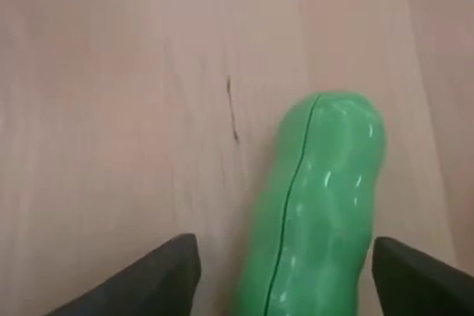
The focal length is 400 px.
vertical gripper-frame offset to the green pea pod in centimetres?
Answer: up: 1.4
For the green pea pod, what's the left/right correction for the gripper in centimetres?
Answer: right: 0.4
